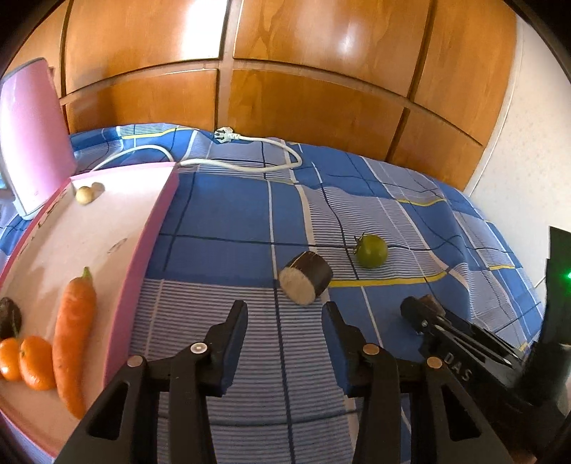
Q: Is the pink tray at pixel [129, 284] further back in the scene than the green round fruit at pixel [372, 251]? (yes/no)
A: No
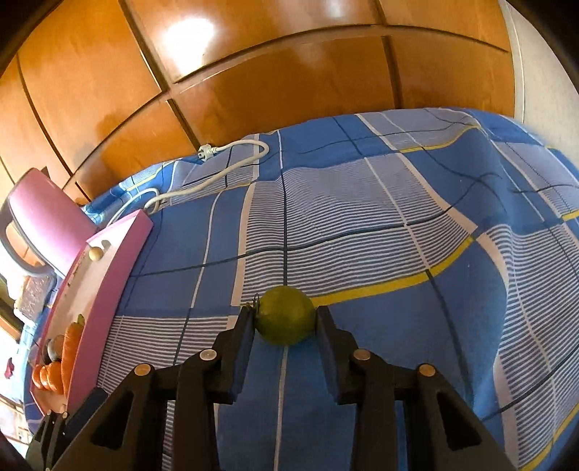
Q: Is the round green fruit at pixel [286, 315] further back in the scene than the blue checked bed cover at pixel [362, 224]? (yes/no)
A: No
